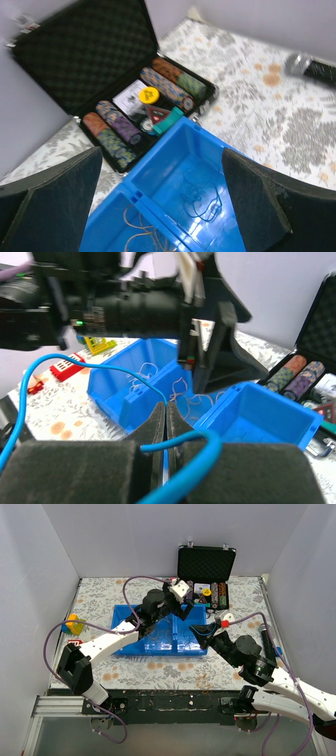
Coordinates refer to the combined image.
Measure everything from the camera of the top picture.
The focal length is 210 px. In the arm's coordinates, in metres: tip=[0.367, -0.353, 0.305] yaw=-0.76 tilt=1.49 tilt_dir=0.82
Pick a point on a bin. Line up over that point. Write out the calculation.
Bin: at (173, 137)
Where the gripper would land: (189, 223)
Error right in the picture ≈ -0.013 m
Error up in the picture ≈ 0.119 m
Picture right, in the arm's axes = (cos(yaw), sin(yaw)) = (cos(-0.76), sin(-0.76)) = (0.725, -0.689)
Picture up, in the arm's axes = (-sin(yaw), cos(yaw)) = (0.689, 0.725)
Move = error right × picture right + error up × picture up = -0.013 × (0.725, -0.689) + 0.119 × (0.689, 0.725) = (0.073, 0.095) m
New position = tip + move = (0.367, -0.353) + (0.073, 0.095) = (0.440, -0.258) m
Length of the move = √(0.073² + 0.095²) = 0.120 m
Already lined up (within 0.02 m)? 0.120 ≥ 0.02, so no
